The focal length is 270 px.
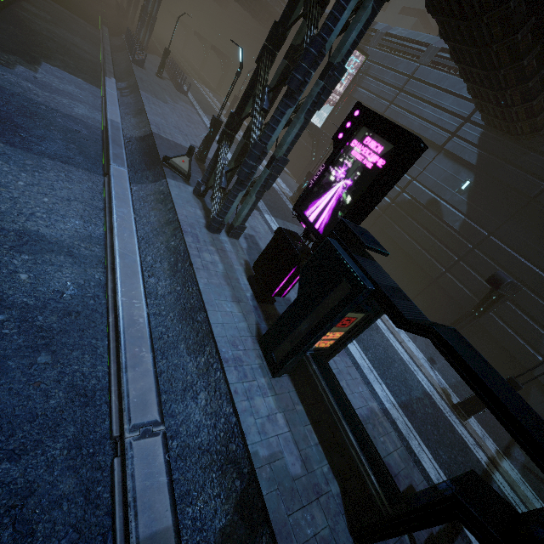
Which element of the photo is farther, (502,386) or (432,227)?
(432,227)

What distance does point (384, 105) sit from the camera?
68.5 feet

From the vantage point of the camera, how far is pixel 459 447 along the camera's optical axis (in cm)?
929

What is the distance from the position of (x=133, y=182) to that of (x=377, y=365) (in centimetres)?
1251

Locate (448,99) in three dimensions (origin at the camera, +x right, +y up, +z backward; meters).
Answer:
(11.30, 11.08, -17.42)

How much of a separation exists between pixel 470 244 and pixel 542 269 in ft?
10.8

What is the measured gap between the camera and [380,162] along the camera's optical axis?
252 inches

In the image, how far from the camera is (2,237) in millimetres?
6773

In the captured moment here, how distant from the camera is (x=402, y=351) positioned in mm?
12266

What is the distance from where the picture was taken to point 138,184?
11.7 metres

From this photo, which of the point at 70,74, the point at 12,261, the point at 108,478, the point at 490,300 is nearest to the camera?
the point at 108,478

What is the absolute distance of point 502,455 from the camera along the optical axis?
10.6 m

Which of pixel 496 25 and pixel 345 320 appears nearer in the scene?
pixel 345 320

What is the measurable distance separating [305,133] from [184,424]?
91.8ft

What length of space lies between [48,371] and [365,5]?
37.6 feet

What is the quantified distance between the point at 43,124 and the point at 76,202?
5.38 metres

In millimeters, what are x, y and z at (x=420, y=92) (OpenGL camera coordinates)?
(10301, 12486, -18891)

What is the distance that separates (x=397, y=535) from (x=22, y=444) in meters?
6.36

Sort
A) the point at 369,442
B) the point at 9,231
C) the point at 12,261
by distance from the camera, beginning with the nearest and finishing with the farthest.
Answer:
the point at 369,442, the point at 12,261, the point at 9,231

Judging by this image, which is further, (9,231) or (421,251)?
(421,251)

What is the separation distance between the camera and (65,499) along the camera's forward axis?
13.9ft

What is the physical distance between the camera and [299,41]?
930cm

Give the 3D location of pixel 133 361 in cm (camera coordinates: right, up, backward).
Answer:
(-286, -185, -560)
